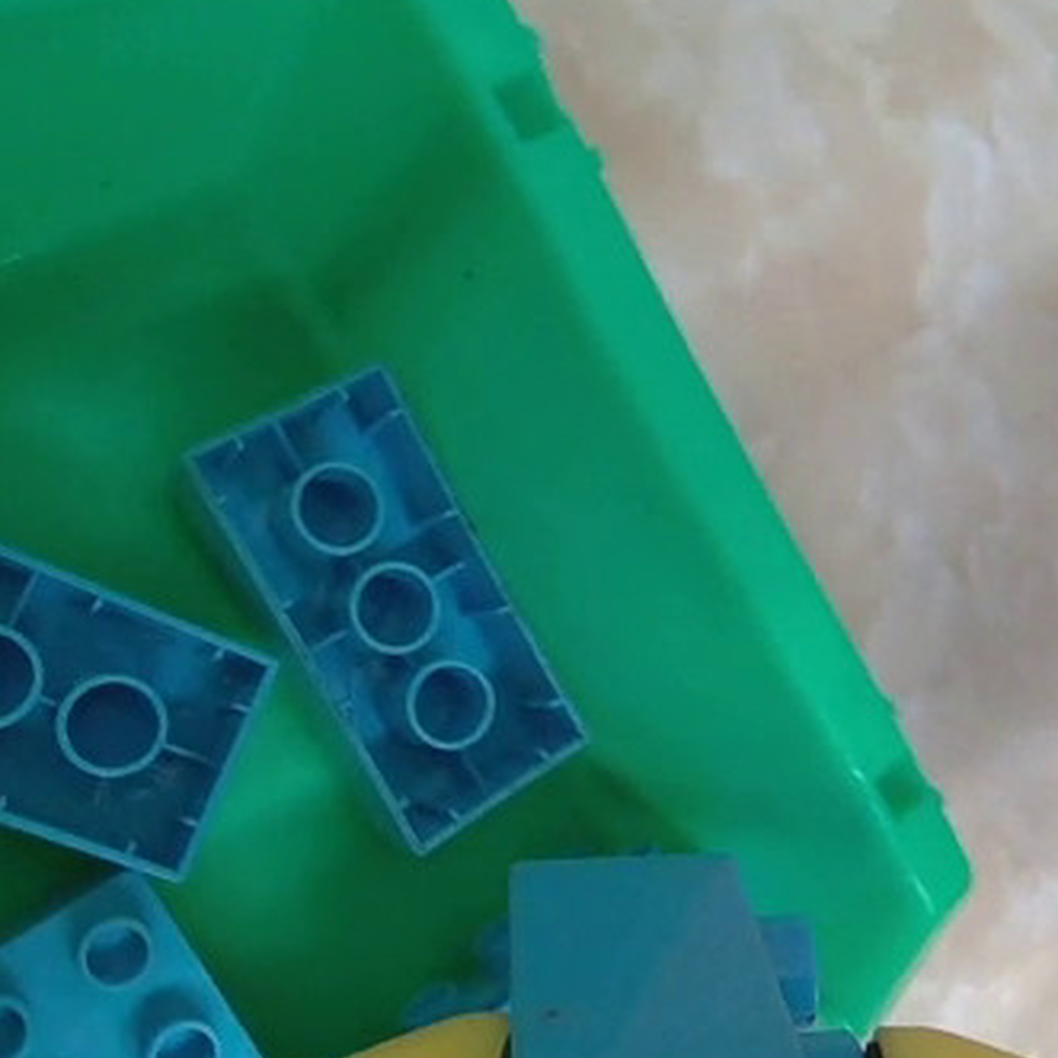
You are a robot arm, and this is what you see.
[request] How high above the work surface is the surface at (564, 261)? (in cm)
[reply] 7.9 centimetres
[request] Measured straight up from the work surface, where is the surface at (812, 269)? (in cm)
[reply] 0.0 centimetres
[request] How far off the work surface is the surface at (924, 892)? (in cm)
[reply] 7.8 centimetres
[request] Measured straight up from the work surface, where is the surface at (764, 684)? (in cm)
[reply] 7.3 centimetres
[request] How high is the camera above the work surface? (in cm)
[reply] 20.2 centimetres
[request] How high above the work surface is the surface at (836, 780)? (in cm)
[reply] 7.6 centimetres
